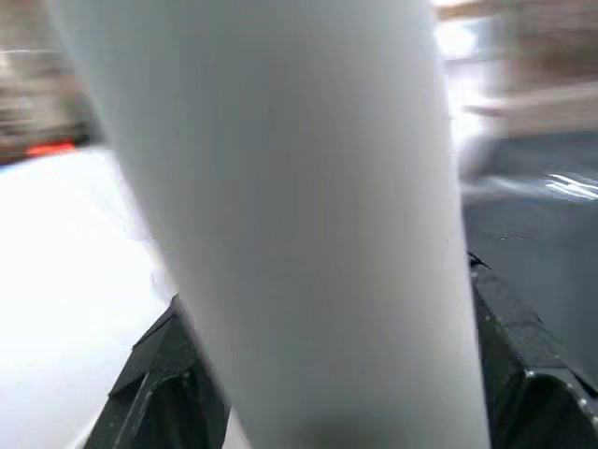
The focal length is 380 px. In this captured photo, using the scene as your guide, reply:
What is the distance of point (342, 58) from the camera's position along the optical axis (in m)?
0.045

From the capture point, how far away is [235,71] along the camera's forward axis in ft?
0.150

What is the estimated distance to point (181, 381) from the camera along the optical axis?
64 millimetres

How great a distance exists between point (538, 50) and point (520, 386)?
962 millimetres

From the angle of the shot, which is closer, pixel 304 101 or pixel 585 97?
pixel 304 101

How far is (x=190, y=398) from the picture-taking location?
6.6cm

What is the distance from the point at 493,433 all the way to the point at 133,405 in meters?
0.060

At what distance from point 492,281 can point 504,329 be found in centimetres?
1.2

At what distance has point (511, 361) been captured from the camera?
0.061 metres

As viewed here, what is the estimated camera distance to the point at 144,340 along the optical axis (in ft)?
0.239

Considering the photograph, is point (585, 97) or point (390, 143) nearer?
point (390, 143)

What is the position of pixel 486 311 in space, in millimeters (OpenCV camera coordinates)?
(34, 17, 68)

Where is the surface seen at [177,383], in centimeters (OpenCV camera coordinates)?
(-2.1, 2.8, 6.4)

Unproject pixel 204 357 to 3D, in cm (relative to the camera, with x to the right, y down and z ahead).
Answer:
(-1.6, 2.4, 6.5)

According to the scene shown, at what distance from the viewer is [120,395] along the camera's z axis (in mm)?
61

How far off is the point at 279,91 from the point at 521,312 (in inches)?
2.26

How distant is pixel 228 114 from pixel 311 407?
0.045m

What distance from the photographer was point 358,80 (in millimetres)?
46

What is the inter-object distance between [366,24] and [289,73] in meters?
0.011

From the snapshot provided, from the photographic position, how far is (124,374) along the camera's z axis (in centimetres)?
6.6

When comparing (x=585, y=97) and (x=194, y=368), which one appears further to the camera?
(x=585, y=97)
